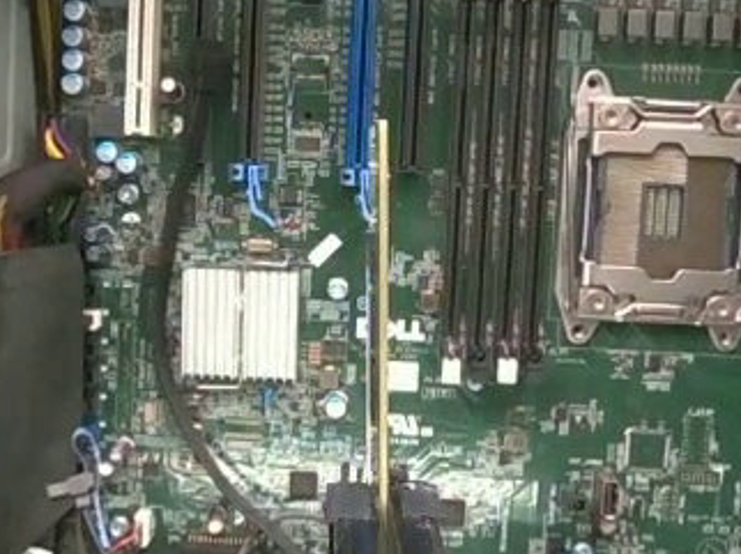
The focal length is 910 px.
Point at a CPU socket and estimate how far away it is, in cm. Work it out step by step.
Pixel: (663, 175)
Edges: (656, 322), (666, 101)
Span in pixels = √((666 − 656)² + (322 − 101)²) = 221 px
Actual span ≈ 8.3 cm
Depth = focal length × actual span / span in pixels = 910 × 8.3 / 221 = 34.2 cm
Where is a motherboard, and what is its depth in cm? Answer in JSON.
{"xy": [627, 35], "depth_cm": 33.5}
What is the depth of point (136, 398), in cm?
35.7
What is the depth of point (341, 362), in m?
0.353
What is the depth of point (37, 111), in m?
0.344
